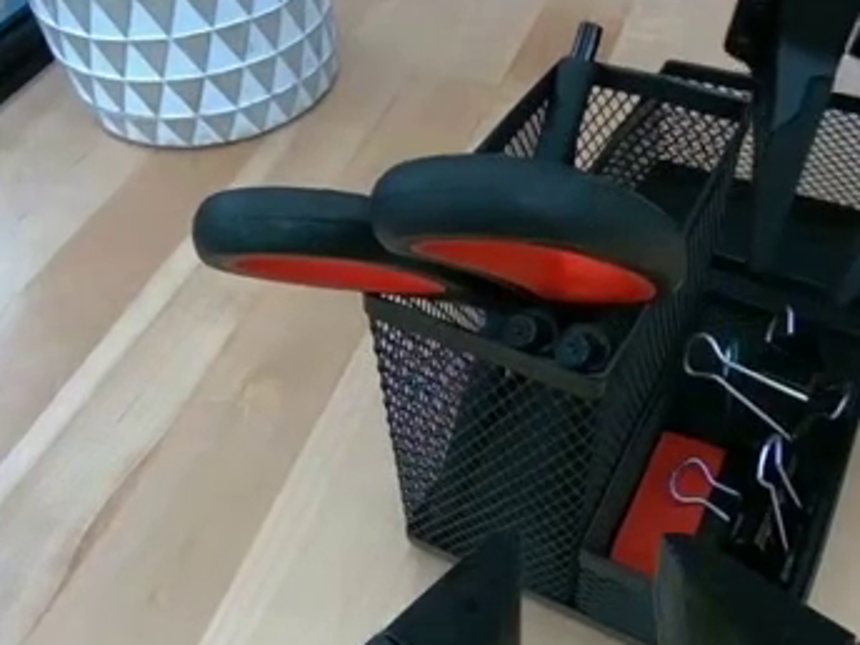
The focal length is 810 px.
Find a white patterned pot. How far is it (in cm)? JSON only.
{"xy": [173, 51], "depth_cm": 33.5}
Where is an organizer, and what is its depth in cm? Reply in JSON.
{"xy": [536, 448], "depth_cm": 17.2}
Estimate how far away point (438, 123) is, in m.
0.381
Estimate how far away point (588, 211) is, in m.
0.098
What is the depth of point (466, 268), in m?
0.112
